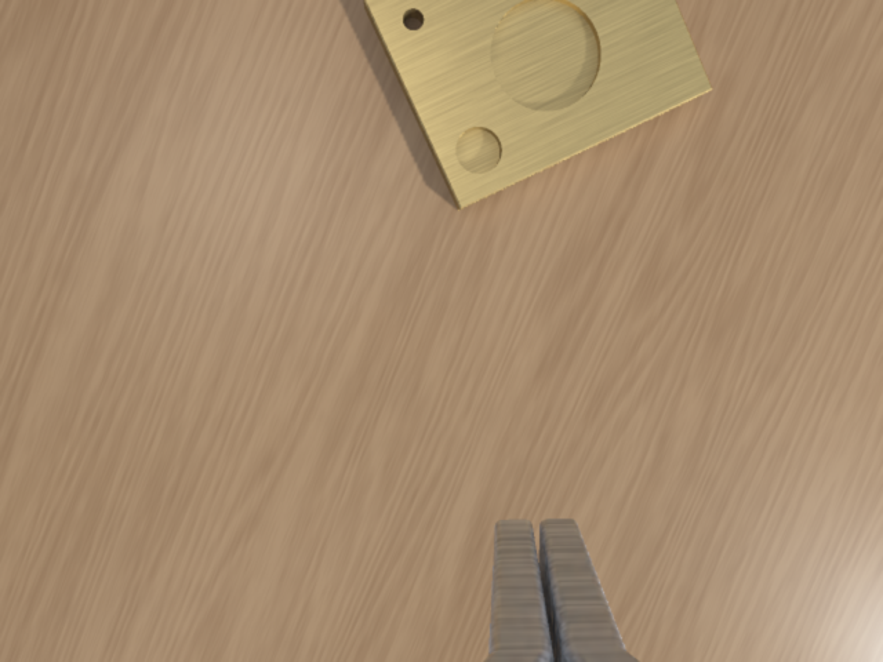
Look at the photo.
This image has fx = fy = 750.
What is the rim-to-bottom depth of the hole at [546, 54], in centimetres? 0.3
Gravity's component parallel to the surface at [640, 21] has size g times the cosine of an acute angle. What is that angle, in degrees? 90
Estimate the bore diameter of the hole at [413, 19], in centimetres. 0.7
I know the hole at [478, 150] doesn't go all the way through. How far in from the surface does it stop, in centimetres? 0.5
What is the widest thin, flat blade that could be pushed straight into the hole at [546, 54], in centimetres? 3.5
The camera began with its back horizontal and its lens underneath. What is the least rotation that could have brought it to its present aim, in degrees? 7
